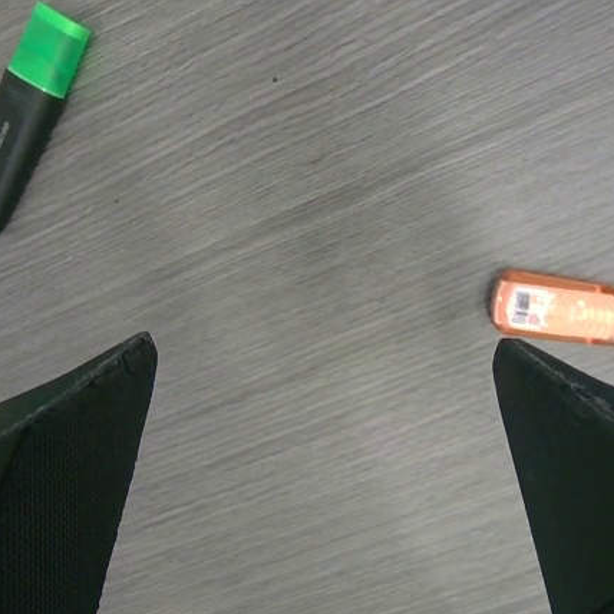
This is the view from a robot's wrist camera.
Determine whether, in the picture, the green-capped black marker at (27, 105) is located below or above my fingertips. above
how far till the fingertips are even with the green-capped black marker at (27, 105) 0.131 metres
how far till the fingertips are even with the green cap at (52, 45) 0.146 metres
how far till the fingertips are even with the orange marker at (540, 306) 0.055 metres
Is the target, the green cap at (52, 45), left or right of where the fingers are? left
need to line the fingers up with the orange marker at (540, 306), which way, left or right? right
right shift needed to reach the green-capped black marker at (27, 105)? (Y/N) N
